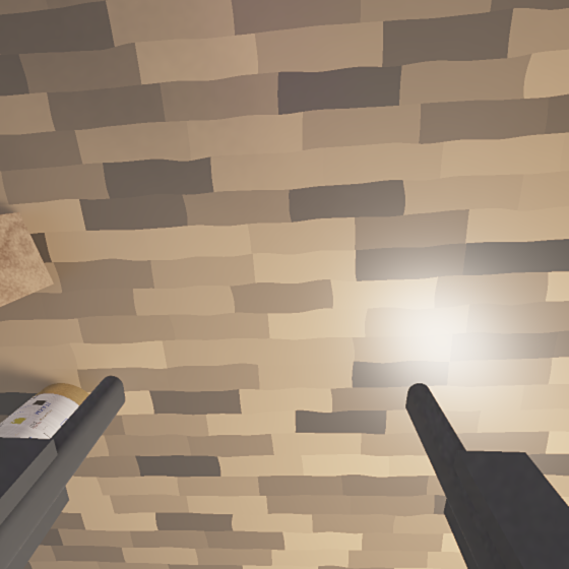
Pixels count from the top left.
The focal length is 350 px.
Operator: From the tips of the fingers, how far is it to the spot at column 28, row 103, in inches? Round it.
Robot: Something like 10 inches.
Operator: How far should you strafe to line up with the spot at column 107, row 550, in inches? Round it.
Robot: Maybe 7 inches left.
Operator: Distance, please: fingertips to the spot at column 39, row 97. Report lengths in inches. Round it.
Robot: The gap is 10 inches.
